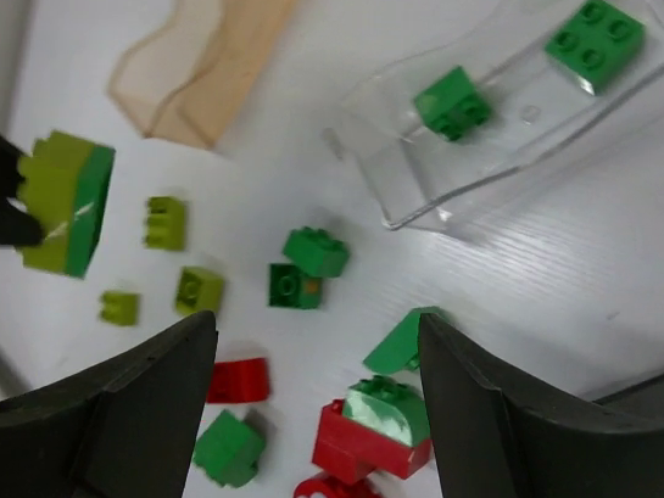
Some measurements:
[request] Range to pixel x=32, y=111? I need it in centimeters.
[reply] about 62.6 cm
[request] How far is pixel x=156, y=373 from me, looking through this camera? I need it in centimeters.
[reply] about 10.1 cm
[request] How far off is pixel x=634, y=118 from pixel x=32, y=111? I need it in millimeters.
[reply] about 678 mm
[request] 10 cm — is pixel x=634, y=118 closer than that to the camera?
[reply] no
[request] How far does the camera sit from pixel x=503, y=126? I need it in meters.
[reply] about 0.273 m
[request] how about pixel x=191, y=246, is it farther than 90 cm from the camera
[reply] no
